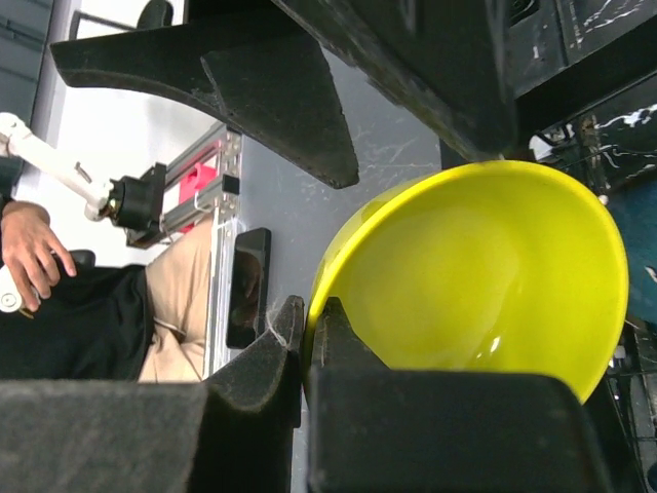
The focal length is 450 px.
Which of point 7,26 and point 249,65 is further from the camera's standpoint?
point 7,26

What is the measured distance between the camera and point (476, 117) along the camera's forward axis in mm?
97

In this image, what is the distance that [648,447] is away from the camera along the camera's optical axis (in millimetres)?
258

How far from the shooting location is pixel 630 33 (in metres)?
0.241

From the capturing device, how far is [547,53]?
1.161ft

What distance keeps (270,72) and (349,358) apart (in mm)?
130

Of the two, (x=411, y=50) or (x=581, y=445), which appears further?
(x=411, y=50)

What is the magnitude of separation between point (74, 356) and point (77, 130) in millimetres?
1432

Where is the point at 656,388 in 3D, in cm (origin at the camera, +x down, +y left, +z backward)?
(8.6, -19.8, -26.1)

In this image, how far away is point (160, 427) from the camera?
0.103ft

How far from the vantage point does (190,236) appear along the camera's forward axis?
871mm

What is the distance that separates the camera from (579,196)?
131 mm

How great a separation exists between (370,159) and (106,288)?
0.712m

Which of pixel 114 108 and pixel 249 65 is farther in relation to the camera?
pixel 114 108

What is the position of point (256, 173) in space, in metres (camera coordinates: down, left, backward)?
(-0.113, 0.111, -0.691)

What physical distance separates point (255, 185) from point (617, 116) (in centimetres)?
49.5

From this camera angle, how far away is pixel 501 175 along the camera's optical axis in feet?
0.425
